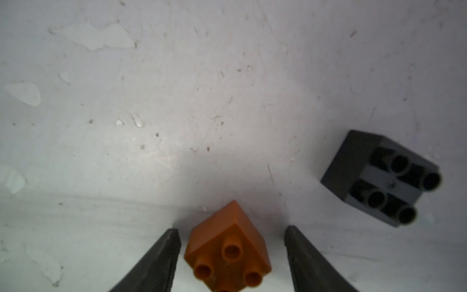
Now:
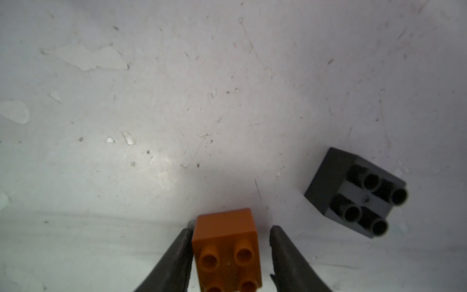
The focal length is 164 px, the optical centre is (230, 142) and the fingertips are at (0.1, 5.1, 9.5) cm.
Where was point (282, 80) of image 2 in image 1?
[298, 55]
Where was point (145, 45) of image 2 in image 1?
[152, 21]
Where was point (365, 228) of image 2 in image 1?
[389, 216]
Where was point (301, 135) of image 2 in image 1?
[319, 116]
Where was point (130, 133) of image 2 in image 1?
[139, 115]
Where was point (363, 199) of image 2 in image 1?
[388, 185]
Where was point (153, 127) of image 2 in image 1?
[162, 109]
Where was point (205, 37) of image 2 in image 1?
[215, 10]
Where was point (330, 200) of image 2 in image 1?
[351, 186]
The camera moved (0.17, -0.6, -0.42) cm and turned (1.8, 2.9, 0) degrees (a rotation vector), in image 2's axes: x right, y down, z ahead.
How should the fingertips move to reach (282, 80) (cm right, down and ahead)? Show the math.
In image 1: (298, 55)
Lens distortion: small, but non-square pixels can throw off triangulation
Depth by eye ≈ 8.6 cm
Right of the camera ≈ 2.7 cm
Down from the camera ≈ -3.1 cm
From the fingertips = (right, down, depth) - fingertips = (2.7, -3.1, 8.6) - (0.1, 5.1, 9.5) = (2.6, -8.2, -0.9) cm
Would the fingertips close on that exact spot? no
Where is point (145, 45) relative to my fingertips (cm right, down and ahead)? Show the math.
In image 1: (152, 21)
Lens distortion: small
Without the rotation = (152, 21) rotated by (-1.8, -2.9, 0) degrees = (143, 26)
Disparity in y = 26 - 45 = -19 px
Pixels from centre = 26 - 142 = -116 px
Depth = (focal length · move down - pixels from centre · move ahead) / disparity = (164 · (-0.6) - (-116) · (-0.42)) / (-19) = (-98.4 - 48.72) / (-19) = -147.12 / (-19) = 7.7 cm
Right of the camera ≈ -4.0 cm
Down from the camera ≈ -4.3 cm
From the fingertips = (right, down, depth) - fingertips = (-4.0, -4.3, 7.7) - (0.1, 5.1, 9.5) = (-4.1, -9.4, -1.8) cm
Would the fingertips close on that exact spot? no
